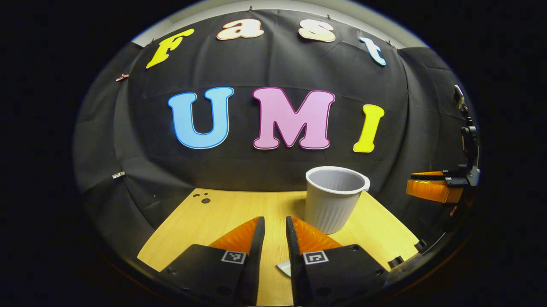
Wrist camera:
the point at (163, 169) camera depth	0.422 meters.
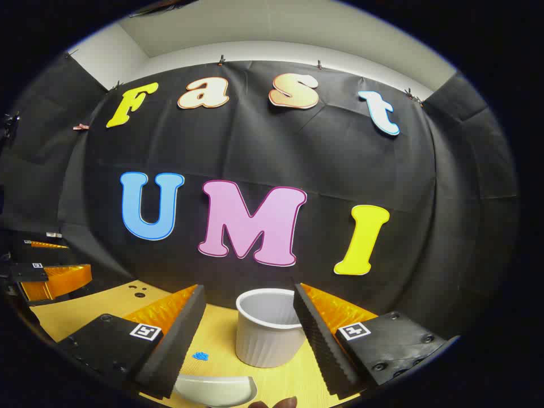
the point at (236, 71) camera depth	0.552 meters.
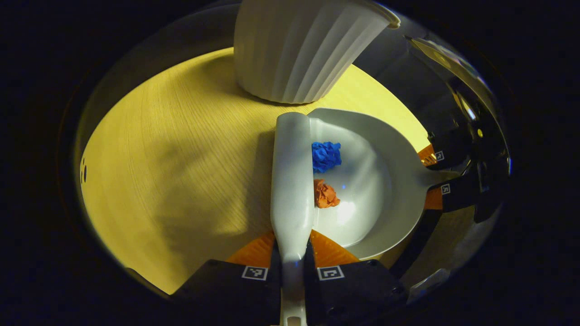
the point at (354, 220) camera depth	0.146 meters.
